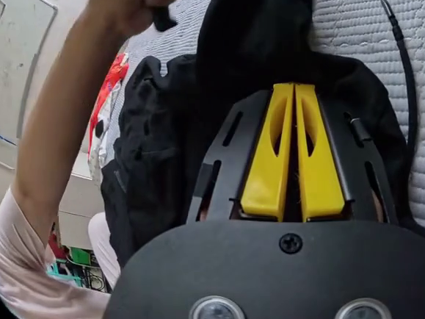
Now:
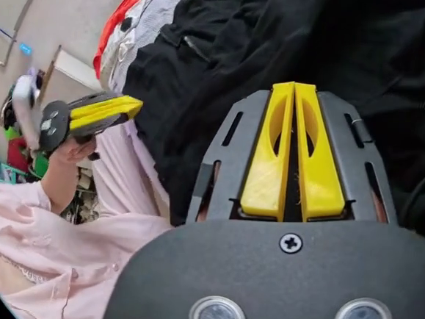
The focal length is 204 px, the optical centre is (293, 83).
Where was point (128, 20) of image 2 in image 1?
[102, 118]
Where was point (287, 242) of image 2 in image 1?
on the gripper
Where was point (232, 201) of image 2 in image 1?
on the gripper
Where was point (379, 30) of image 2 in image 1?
hidden
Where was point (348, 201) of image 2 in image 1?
on the gripper
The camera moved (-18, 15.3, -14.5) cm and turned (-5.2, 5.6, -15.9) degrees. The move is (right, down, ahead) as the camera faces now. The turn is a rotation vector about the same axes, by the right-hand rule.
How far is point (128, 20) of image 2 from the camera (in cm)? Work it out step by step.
Match in image 1: (102, 118)
Lens distortion: too large to triangulate
Depth by eye ≈ 71.5 cm
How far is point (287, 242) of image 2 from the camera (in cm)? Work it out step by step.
Match in image 1: it moves with the camera, so can't triangulate
Depth by eye ≈ 4.6 cm
